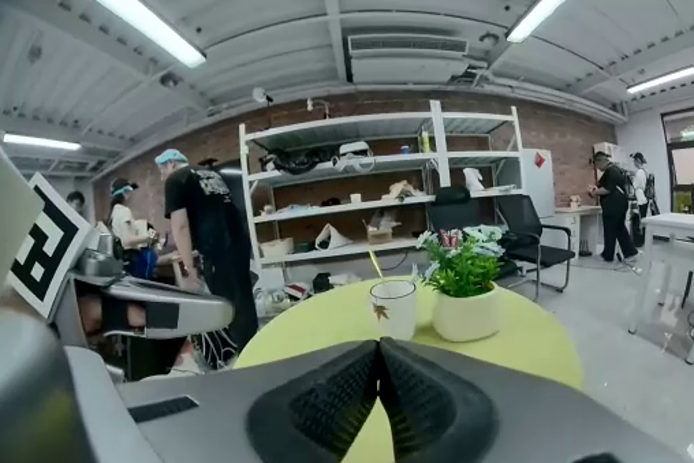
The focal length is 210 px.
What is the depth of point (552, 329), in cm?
31.6
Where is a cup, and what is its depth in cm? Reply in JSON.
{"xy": [391, 307], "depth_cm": 34.2}
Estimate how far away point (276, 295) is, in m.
1.988
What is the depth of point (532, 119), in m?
2.866
